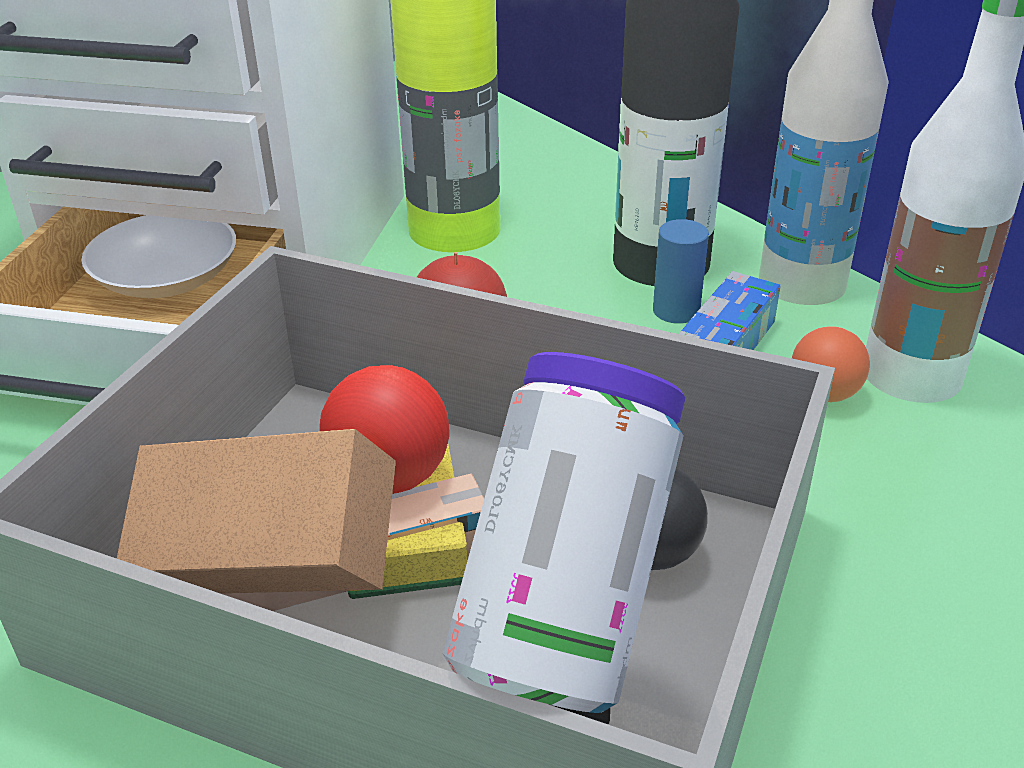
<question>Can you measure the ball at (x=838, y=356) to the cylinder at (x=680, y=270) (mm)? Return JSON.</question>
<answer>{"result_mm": 154}</answer>
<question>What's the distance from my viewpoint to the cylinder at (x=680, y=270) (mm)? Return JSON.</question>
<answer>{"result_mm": 883}</answer>
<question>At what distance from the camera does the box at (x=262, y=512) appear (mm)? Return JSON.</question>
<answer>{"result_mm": 587}</answer>
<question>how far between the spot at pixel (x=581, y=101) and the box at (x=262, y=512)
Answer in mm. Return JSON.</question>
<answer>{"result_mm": 1416}</answer>
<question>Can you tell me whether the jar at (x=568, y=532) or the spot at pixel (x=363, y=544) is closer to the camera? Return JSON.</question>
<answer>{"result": "jar at (x=568, y=532)"}</answer>
